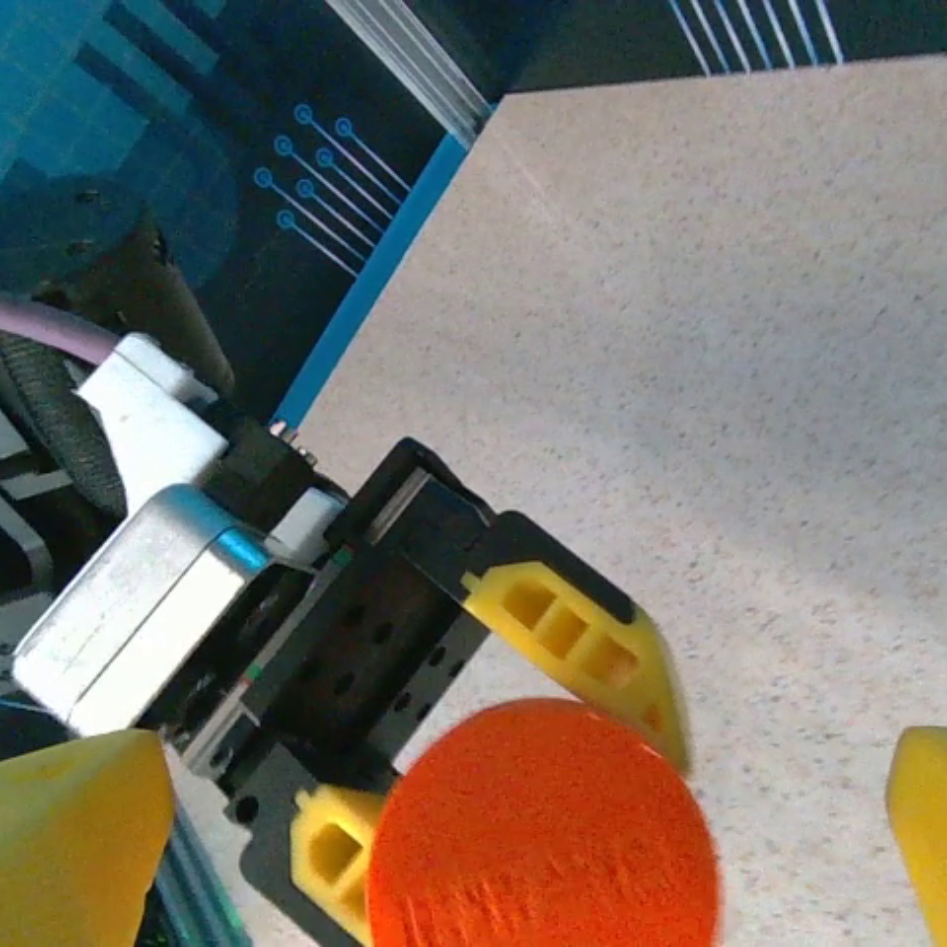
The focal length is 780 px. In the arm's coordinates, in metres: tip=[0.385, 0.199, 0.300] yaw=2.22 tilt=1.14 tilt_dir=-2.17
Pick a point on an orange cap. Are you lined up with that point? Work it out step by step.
Orange cap: pixel (541, 829)
Where the gripper would land if it went straight down: (610, 794)
Offset right in the picture ≈ -0.009 m
Offset up in the picture ≈ -0.003 m
Picture right, in the arm's axes = (cos(yaw), sin(yaw)) = (cos(2.22), sin(2.22)) = (-0.605, 0.797)
Picture up, in the arm's axes = (-sin(yaw), cos(yaw)) = (-0.797, -0.605)
Move = offset right · picture right + offset up · picture up = -0.009 · (-0.605, 0.797) + (-0.003) · (-0.797, -0.605) = (0.008, -0.005) m
Target = tip + move = (0.385, 0.199) + (0.008, -0.005) = (0.393, 0.194) m
Length of the move = √(0.008² + (-0.005)²) = 0.009 m
Lined up (within 0.02 m)? 0.009 < 0.02, so yes
